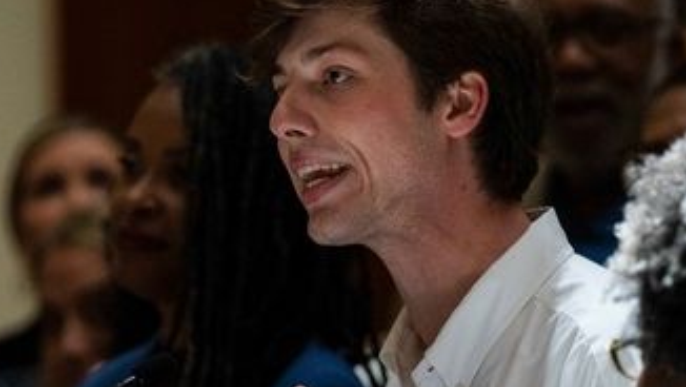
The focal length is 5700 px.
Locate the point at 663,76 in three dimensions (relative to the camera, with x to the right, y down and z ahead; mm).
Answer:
(483, -176, 8577)

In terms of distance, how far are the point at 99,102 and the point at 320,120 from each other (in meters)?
6.89

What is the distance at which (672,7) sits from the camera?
352 inches

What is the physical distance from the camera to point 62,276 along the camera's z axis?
388 inches

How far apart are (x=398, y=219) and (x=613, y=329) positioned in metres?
0.27

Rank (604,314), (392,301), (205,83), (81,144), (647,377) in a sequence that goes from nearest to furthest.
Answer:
(647,377) < (604,314) < (205,83) < (392,301) < (81,144)

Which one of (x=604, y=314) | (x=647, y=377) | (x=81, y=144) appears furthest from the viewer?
(x=81, y=144)

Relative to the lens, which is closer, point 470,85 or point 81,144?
point 470,85

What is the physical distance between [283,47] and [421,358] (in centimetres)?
37

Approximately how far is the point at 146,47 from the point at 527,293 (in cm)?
716

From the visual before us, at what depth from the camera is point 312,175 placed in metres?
5.92

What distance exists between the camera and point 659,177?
4.93 meters

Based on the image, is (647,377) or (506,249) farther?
(506,249)

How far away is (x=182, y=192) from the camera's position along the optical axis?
7075 mm

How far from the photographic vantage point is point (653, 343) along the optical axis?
485cm

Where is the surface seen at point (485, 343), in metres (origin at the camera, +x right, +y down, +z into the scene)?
(0.15, 0.15, 5.86)

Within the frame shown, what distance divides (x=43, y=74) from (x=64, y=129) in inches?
70.9

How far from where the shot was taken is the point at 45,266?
10067mm

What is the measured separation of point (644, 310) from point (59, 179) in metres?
5.77

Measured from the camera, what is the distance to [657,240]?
4.86m

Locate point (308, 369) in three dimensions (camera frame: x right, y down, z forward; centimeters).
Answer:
(-4, 20, 651)

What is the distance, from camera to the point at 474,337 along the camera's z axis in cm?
585

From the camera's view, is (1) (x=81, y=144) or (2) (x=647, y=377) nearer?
(2) (x=647, y=377)
